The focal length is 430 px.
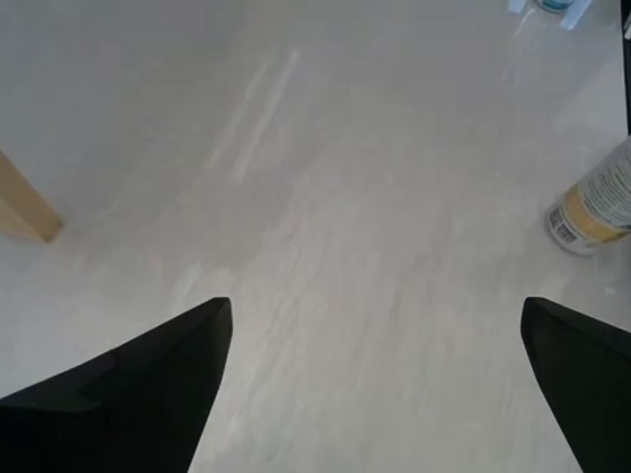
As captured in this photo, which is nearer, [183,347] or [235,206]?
[183,347]

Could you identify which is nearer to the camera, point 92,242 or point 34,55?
point 92,242

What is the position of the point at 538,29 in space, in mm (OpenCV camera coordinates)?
(269, -250, 501)

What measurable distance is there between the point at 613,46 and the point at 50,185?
24.63 inches

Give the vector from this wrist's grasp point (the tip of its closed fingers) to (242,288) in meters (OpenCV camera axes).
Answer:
(-0.068, 0.018, 0.205)

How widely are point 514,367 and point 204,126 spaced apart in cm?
32.0

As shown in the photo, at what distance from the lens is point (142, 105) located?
0.38 metres

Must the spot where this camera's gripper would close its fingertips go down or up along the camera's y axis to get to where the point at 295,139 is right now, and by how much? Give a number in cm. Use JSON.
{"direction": "up", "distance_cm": 10.6}

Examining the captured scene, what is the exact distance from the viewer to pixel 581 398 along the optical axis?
8.0cm

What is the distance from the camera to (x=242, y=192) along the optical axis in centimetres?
35.0

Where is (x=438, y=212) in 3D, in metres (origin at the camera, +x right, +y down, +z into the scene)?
(0.106, -0.021, 0.363)

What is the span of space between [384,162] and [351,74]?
110 millimetres

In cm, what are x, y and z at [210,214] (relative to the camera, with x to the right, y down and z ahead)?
(-8.2, -1.7, 33.8)

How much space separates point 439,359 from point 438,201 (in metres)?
0.14

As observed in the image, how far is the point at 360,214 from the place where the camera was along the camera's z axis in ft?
1.16

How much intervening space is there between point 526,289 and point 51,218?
1.198ft

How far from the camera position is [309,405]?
283mm

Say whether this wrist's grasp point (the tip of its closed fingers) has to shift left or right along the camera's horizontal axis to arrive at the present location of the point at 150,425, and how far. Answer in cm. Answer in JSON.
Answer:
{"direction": "left", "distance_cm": 4.3}

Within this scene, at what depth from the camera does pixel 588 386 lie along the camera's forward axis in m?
0.08

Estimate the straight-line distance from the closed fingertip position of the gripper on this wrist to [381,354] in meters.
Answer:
0.21

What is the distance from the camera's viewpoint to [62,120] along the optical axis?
0.36 m

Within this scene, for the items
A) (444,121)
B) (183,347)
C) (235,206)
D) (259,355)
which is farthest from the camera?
(444,121)

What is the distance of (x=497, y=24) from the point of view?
0.50m

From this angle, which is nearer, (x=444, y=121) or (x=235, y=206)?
(x=235, y=206)

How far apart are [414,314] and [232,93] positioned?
0.841 feet

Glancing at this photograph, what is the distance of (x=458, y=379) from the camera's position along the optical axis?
0.30 meters

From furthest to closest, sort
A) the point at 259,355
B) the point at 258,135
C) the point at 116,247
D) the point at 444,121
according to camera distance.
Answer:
the point at 444,121 → the point at 258,135 → the point at 116,247 → the point at 259,355
